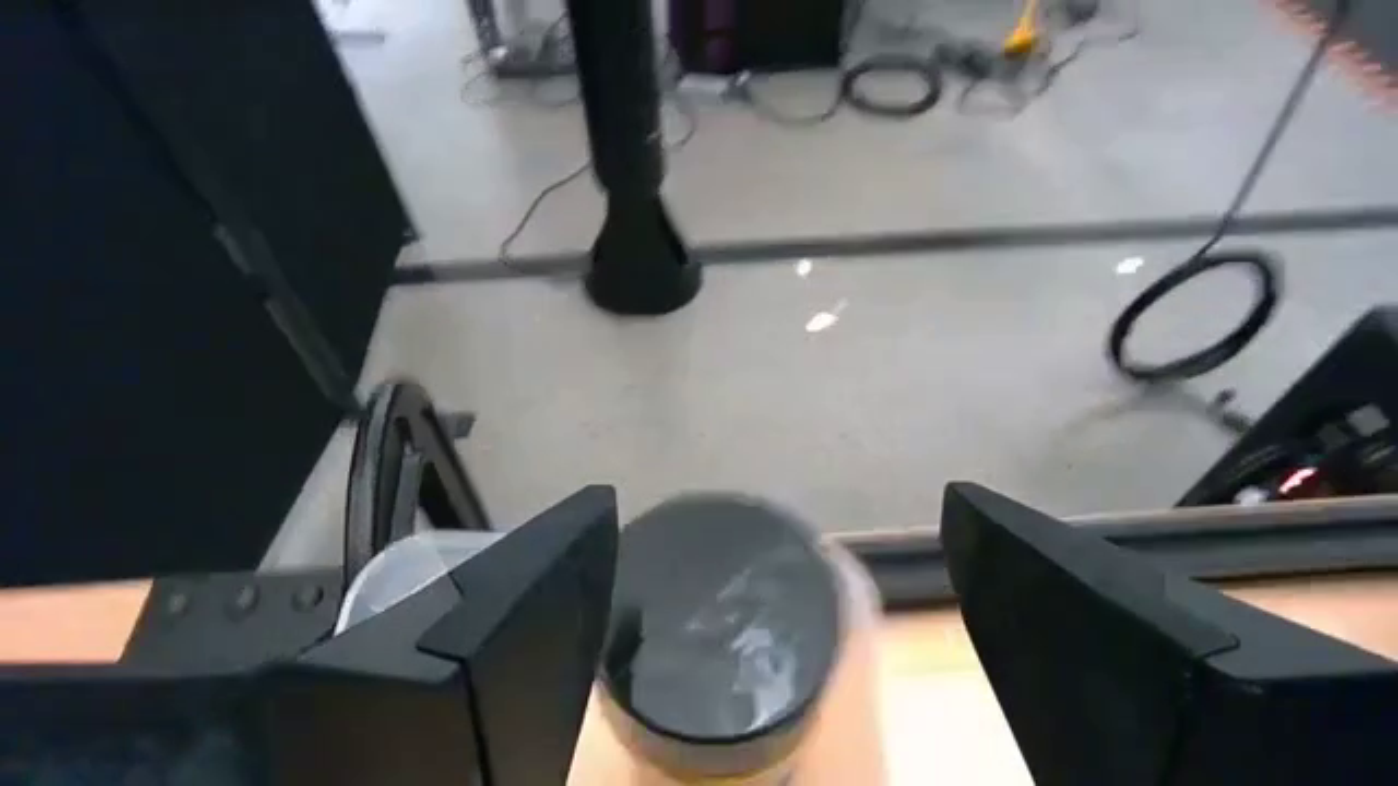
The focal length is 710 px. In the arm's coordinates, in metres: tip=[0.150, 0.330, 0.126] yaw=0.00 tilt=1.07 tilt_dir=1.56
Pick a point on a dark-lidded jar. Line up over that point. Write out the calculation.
Dark-lidded jar: pixel (721, 634)
Going straight down, the gripper lands at: (751, 636)
Offset right in the image ≈ -0.006 m
Offset up in the image ≈ 0.000 m
Image right, in the arm's axes = (cos(yaw), sin(yaw)) = (cos(0.00), sin(0.00)) = (1.000, 0.000)
Image up, in the arm's axes = (-sin(yaw), cos(yaw)) = (0.000, 1.000)
Move = offset right × image right + offset up × image up = -0.006 × (1.000, 0.000) + 0.000 × (0.000, 1.000) = (-0.006, 0.000) m
Goal = tip + move = (0.150, 0.330) + (-0.006, 0.000) = (0.144, 0.330) m
Distance to move = √((-0.006)² + 0.000²) = 0.006 m
Lined up before the move (within 0.02 m)? 0.006 < 0.02, so yes
